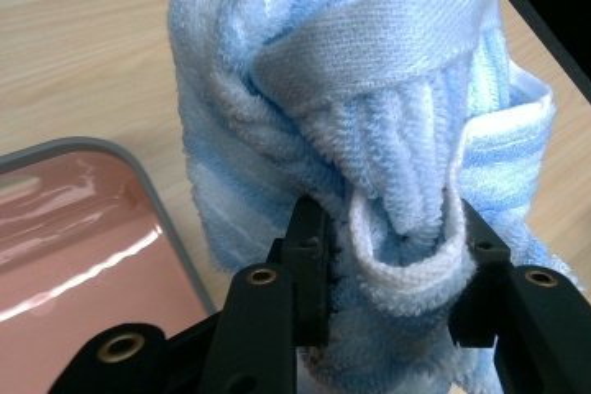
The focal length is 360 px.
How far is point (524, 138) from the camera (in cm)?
10.4
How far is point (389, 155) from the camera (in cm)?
7.7
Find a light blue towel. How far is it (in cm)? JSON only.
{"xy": [361, 102], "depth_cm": 7.5}
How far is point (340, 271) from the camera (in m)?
0.089
